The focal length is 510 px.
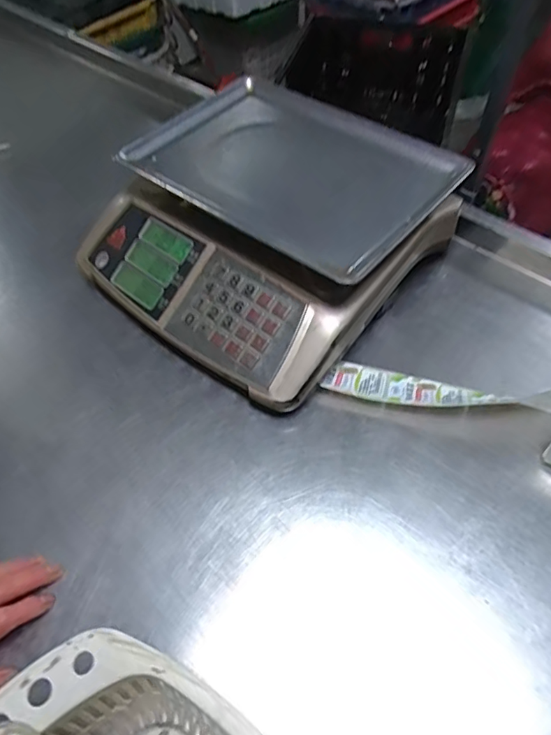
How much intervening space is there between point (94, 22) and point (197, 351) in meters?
1.644

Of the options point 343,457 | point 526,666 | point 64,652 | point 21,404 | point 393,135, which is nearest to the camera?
point 64,652

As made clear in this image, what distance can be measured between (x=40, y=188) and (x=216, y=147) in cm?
31.0

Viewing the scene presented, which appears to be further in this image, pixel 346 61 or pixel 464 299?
pixel 346 61

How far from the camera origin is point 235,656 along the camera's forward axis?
40.9 centimetres

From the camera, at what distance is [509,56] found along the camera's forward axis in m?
1.166

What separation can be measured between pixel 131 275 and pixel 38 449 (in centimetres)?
21.5

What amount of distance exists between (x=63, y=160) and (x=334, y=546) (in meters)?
1.021

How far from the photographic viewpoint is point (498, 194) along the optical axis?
1.408 metres

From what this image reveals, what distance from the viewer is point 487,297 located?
0.615 metres

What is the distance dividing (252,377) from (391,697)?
0.291 meters

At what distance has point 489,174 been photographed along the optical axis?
141.3cm

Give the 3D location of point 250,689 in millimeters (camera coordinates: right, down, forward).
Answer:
(-20, 251, 398)

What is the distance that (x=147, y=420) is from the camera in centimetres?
51.6

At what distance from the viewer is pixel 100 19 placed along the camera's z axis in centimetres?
168.1

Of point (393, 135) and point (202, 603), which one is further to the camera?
point (393, 135)

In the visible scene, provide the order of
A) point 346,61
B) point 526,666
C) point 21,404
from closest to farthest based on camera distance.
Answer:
point 526,666 → point 21,404 → point 346,61

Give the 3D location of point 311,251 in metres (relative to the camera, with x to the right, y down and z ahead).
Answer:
(0.038, -0.121, 0.530)

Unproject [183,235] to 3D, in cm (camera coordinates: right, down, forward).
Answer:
(-10.2, -14.6, 56.5)

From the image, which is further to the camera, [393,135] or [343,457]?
[393,135]

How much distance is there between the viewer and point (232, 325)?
0.519 m

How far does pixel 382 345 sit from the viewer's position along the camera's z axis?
57.5 cm

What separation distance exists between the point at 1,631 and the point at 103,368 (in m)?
0.260
